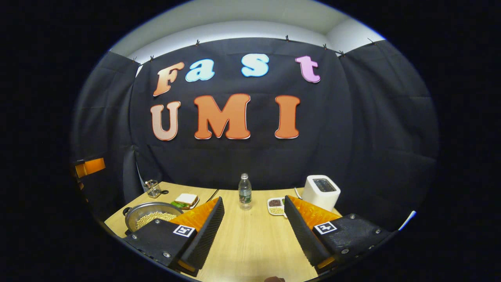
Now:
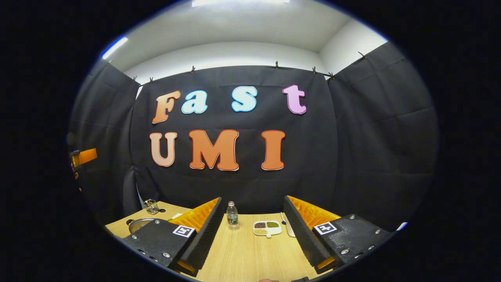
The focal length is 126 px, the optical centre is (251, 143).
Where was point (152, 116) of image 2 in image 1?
[153, 89]
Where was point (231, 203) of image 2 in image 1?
[244, 175]
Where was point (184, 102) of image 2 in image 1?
[188, 71]
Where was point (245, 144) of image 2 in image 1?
[257, 109]
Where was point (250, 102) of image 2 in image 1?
[262, 67]
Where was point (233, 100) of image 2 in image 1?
[243, 66]
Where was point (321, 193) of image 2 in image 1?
[335, 168]
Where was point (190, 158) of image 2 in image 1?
[195, 127]
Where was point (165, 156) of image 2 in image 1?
[167, 128]
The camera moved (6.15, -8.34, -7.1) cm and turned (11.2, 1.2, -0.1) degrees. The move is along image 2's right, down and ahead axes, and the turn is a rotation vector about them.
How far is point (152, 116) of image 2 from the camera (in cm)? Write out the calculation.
Match in image 1: (153, 89)
Lens distortion: too large to triangulate
Depth by eye ≈ 81.0 cm
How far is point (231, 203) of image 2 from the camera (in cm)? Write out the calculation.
Match in image 1: (244, 175)
Lens distortion: too large to triangulate
Depth by eye ≈ 55.3 cm
